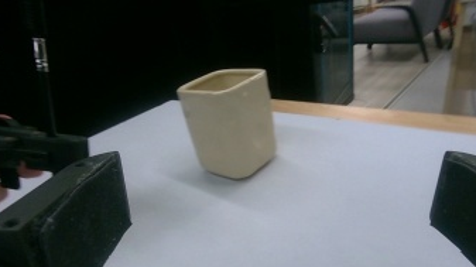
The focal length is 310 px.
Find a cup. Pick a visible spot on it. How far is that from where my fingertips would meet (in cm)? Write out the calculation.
Where the fingertips would meet: pixel (282, 187), depth ≈ 11.2 cm
Cup: pixel (232, 130), depth ≈ 32.0 cm
Forward = object depth - fingertip depth = 32.0 - 11.2 = 20.8 cm
Right of the fingertips ≈ -3.5 cm
Down from the fingertips ≈ -4.7 cm
Straight-line distance = √(forward² + right² + down²) = √(20.8² + (-3.5)² + (-4.7)²) = 21.6 cm
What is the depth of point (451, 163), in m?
0.078
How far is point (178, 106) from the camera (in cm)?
64.9
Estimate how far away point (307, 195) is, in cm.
31.7
